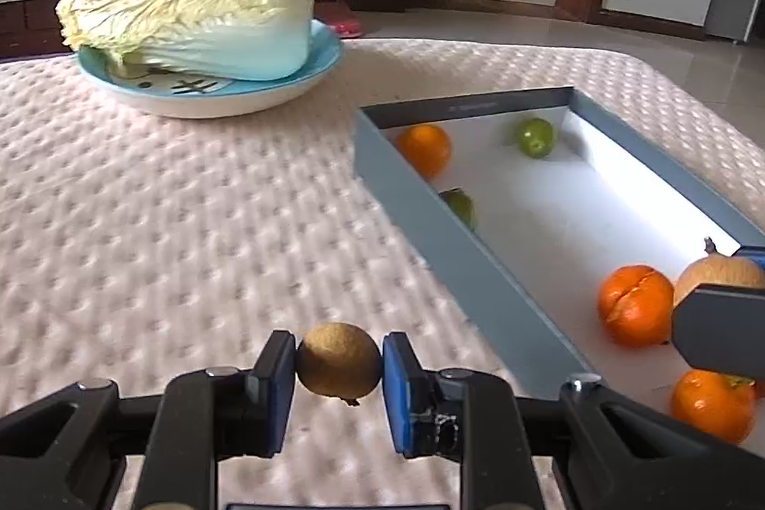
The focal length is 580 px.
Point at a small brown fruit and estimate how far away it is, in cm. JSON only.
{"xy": [338, 370], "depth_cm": 13.9}
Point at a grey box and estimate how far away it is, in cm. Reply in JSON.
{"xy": [458, 237], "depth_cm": 24.7}
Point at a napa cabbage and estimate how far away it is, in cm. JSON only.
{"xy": [194, 24], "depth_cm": 38.0}
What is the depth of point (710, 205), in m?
0.290
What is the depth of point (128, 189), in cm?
31.3
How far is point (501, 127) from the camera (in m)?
0.371
